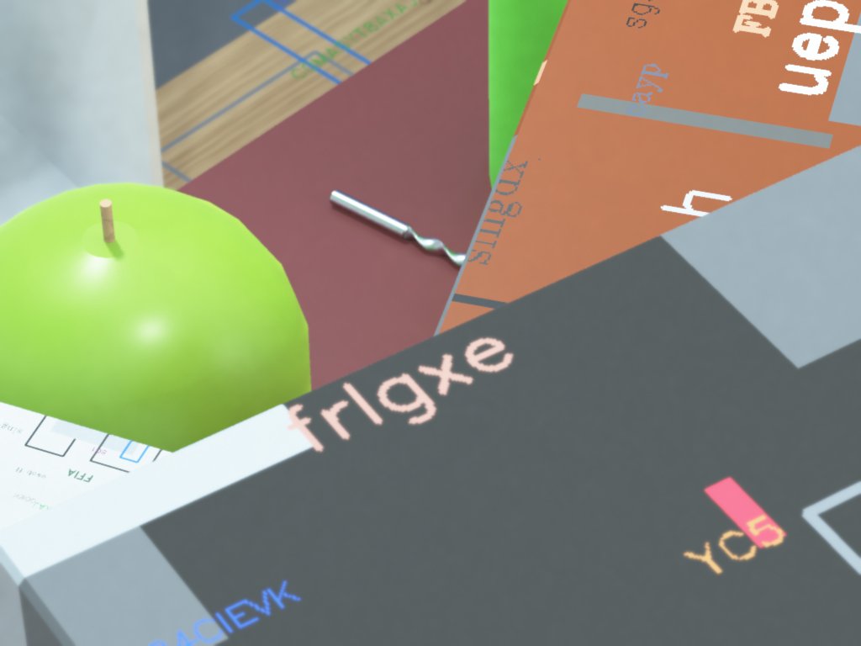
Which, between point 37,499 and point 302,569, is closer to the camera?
point 302,569

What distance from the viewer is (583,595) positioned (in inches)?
13.44

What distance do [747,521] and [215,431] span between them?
390mm

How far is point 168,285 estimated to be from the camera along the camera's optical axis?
0.73 metres

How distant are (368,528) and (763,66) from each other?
22.7 centimetres

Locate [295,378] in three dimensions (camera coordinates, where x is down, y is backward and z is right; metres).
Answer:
(0.012, -0.748, -0.029)

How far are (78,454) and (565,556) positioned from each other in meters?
0.36

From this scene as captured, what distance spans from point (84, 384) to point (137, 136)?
114.7 cm

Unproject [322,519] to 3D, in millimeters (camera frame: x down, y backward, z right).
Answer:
(20, -350, -11)

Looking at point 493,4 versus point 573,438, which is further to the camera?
point 493,4

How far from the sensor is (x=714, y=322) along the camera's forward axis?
1.213 feet

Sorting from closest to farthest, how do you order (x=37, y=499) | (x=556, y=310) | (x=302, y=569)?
(x=302, y=569)
(x=556, y=310)
(x=37, y=499)

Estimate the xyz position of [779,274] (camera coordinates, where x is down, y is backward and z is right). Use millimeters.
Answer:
(-5, -375, 38)

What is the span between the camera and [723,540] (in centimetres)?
34.7

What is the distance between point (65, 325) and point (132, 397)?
2.1 centimetres

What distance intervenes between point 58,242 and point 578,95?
212mm

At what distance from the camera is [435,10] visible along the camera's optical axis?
2087 mm

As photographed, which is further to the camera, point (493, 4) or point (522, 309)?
point (493, 4)

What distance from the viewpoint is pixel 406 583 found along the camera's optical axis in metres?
0.34

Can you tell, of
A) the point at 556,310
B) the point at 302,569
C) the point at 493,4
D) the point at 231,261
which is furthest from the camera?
the point at 493,4

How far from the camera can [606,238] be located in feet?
1.74

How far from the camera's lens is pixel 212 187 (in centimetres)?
86.5

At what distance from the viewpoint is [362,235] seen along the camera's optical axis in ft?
2.79
